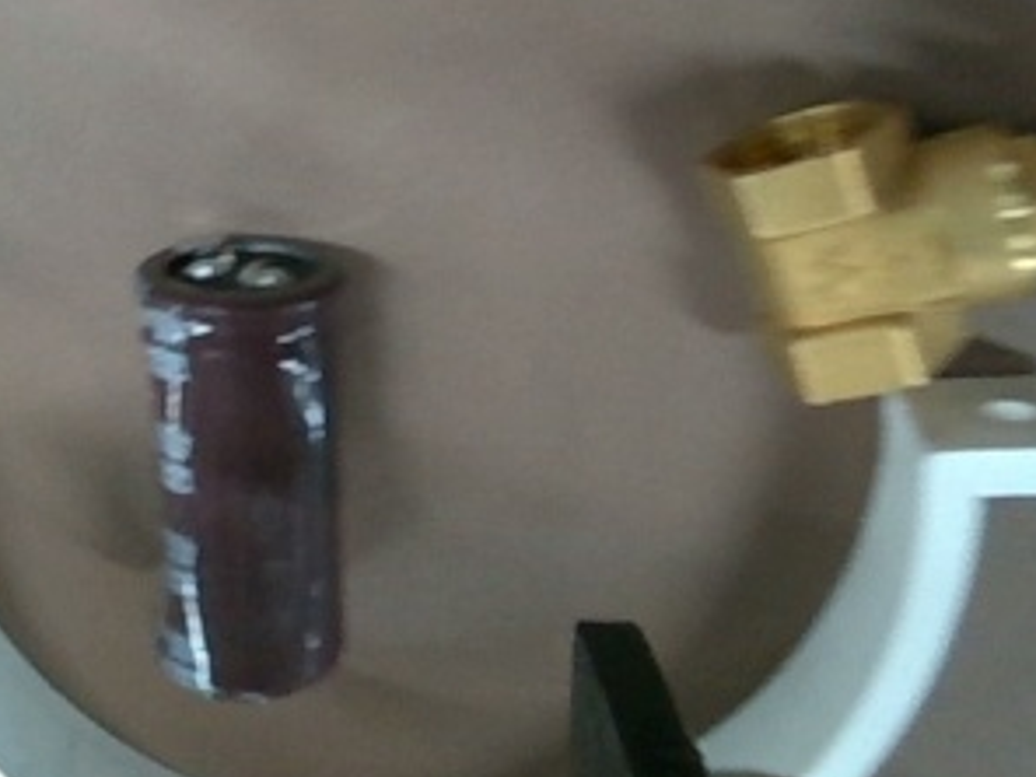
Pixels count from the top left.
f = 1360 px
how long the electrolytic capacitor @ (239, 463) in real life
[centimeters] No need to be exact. Around 7 centimeters long.
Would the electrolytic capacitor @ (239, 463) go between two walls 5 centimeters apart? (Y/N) Y
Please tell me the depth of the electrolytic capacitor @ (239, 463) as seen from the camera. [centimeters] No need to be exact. 19 centimeters, roughly.
